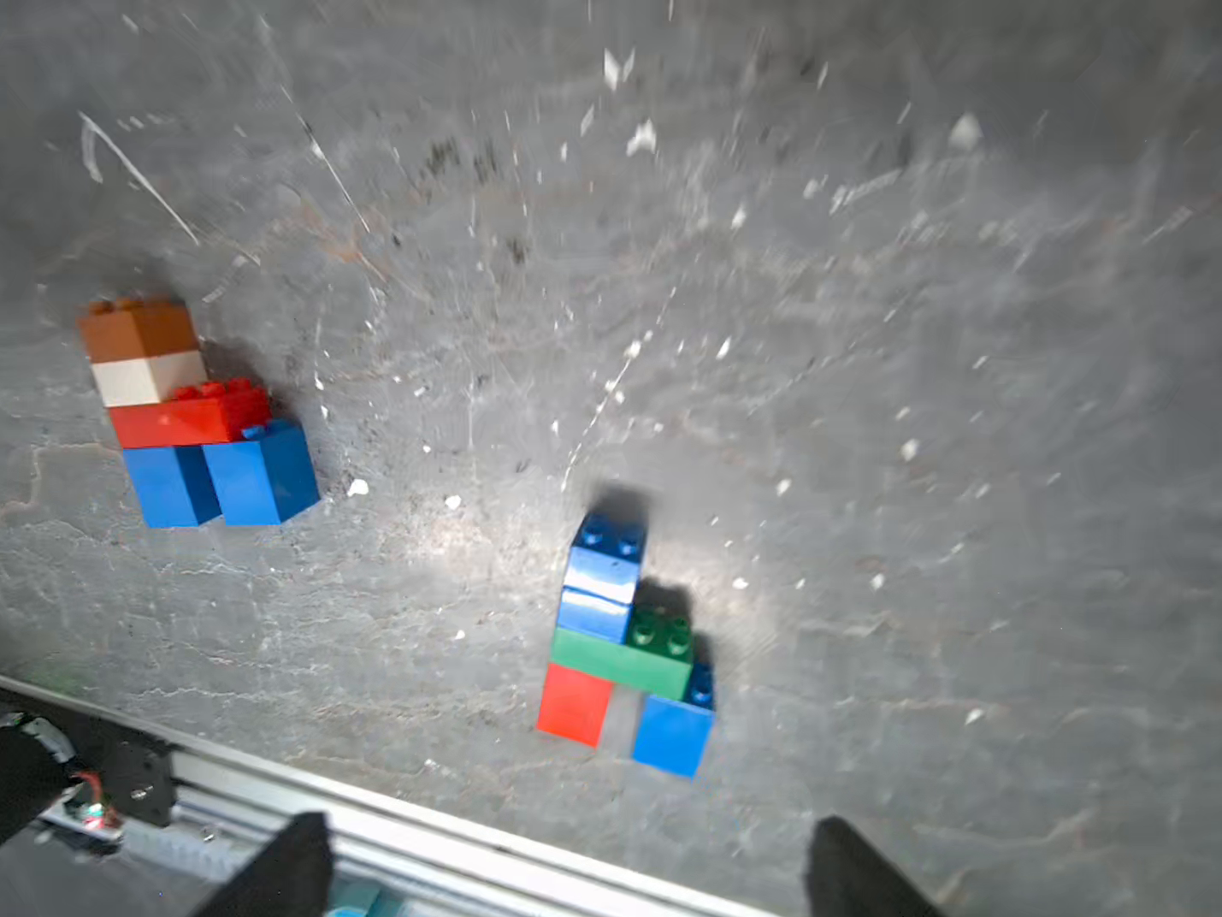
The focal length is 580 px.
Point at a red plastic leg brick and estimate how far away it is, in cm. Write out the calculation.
Pixel: (577, 693)
Endpoints: (543, 696), (605, 714)
Span in the image = sqrt((605 - 543)^2 + (714 - 696)^2) = 65 px
True span: about 3.1 cm
Distance from the camera = focal length * true span / span in the image = 580 * 3.1 / 65 = 27.7 cm
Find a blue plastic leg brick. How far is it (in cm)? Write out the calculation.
Pixel: (167, 472)
Endpoints: (137, 495), (208, 472)
Span in the image = sqrt((208 - 137)^2 + (495 - 472)^2) = 75 px
True span: about 3.8 cm
Distance from the camera = focal length * true span / span in the image = 580 * 3.8 / 75 = 29.4 cm
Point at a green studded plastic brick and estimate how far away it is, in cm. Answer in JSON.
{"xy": [651, 665], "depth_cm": 25.9}
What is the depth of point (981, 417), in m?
0.228
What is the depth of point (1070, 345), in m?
0.214
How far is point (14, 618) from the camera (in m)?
0.383
